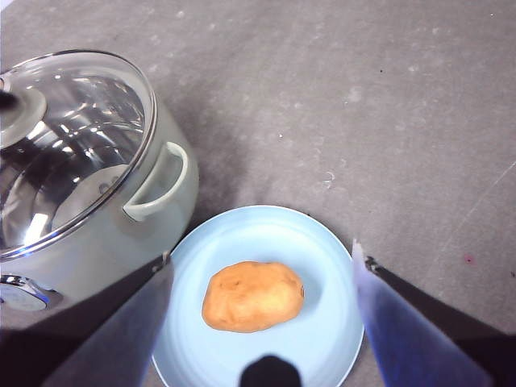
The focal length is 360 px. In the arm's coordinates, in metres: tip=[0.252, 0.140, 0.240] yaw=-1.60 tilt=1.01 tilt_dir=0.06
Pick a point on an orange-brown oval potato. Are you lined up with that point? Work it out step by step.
Orange-brown oval potato: pixel (251, 296)
Spot straight below the gripper: (298, 374)
Error right in the picture ≈ -0.032 m
Error up in the picture ≈ 0.049 m
Picture right, in the arm's axes = (cos(yaw), sin(yaw)) = (cos(-1.60), sin(-1.60)) = (-0.029, -1.000)
Picture up, in the arm's axes = (-sin(yaw), cos(yaw)) = (1.000, -0.029)
Move = error right * picture right + error up * picture up = -0.032 * (-0.029, -1.000) + 0.049 * (1.000, -0.029) = (0.050, 0.031) m
Target = tip + move = (0.252, 0.140) + (0.050, 0.031) = (0.302, 0.171) m
Distance to move = sqrt(0.050^2 + 0.031^2) = 0.059 m
Lined up (within 0.02 m)? 0.059 >= 0.02, so no
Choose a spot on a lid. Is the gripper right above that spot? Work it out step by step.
Lid: pixel (77, 125)
Spot straight below the gripper: (298, 374)
Error right in the picture ≈ -0.242 m
Error up in the picture ≈ 0.258 m
Picture right, in the arm's axes = (cos(yaw), sin(yaw)) = (cos(-1.60), sin(-1.60)) = (-0.029, -1.000)
Picture up, in the arm's axes = (-sin(yaw), cos(yaw)) = (1.000, -0.029)
Move = error right * picture right + error up * picture up = -0.242 * (-0.029, -1.000) + 0.258 * (1.000, -0.029) = (0.265, 0.235) m
Target = tip + move = (0.252, 0.140) + (0.265, 0.235) = (0.517, 0.375) m
Distance to move = sqrt(0.265^2 + 0.235^2) = 0.354 m
Lined up (within 0.02 m)? 0.354 >= 0.02, so no
